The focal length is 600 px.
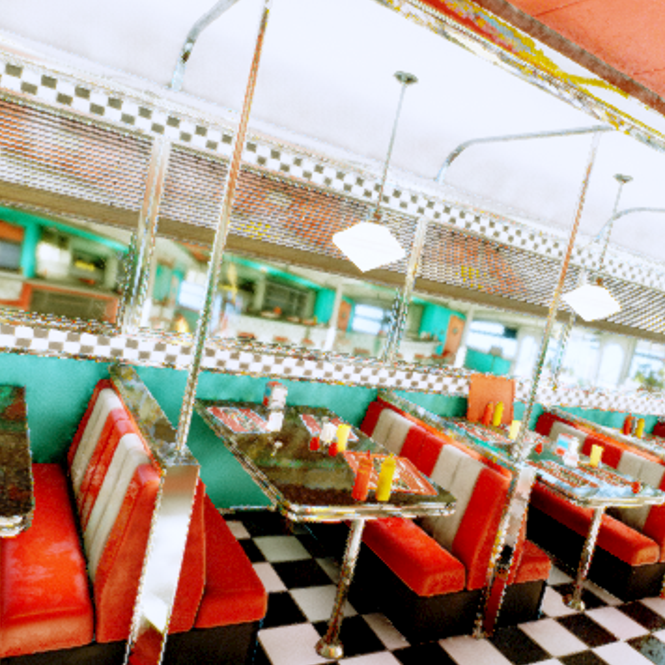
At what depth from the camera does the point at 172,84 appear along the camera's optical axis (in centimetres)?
364

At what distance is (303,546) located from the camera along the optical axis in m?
4.32

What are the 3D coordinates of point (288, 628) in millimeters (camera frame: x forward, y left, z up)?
(3350, 224, -1637)

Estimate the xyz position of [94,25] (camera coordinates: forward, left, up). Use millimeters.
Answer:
(3376, 1254, 1650)

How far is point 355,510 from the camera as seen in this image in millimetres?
2867

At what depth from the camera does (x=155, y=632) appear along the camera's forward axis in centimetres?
259

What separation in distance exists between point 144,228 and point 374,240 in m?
1.52

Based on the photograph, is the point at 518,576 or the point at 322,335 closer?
the point at 518,576

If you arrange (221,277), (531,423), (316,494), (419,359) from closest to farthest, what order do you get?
1. (316,494)
2. (221,277)
3. (419,359)
4. (531,423)

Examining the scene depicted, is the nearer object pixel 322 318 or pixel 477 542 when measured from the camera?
pixel 477 542

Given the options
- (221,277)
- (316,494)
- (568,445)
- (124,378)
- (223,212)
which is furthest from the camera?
(568,445)

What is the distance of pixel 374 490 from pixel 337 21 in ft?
7.56

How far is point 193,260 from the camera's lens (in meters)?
4.05

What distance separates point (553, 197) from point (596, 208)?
53 cm

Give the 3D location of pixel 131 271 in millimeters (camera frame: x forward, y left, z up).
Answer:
(3873, 1218, 376)

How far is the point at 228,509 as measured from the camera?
176 inches

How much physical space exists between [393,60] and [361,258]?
105cm

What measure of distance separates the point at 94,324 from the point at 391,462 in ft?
6.83

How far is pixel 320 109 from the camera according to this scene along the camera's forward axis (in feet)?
13.1

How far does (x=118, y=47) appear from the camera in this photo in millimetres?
3480

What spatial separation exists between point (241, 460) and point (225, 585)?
0.67m

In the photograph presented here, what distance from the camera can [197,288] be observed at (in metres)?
4.10

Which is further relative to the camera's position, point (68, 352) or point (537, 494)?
point (537, 494)
